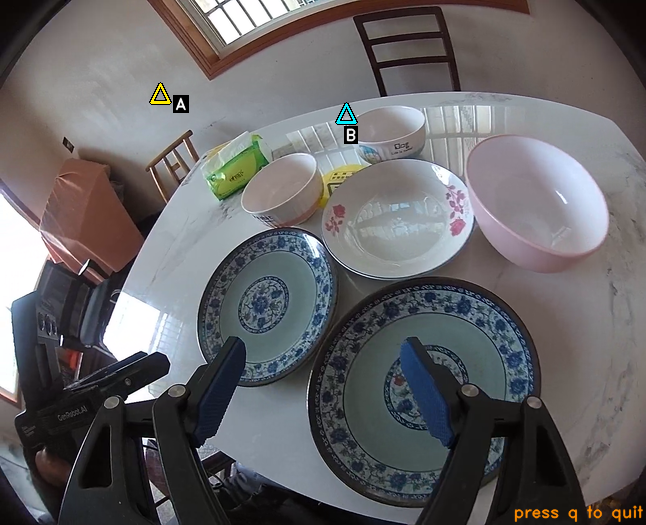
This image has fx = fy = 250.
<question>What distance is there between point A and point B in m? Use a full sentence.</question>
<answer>The 3D distance between point A and point B comes to 1.316 m.</answer>
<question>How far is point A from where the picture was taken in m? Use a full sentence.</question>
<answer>In this image, the depth of point A is roughly 0.938 m.</answer>
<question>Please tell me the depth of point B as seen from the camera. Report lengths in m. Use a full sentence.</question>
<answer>From the viewpoint of this photo, point B is 0.471 m away.</answer>
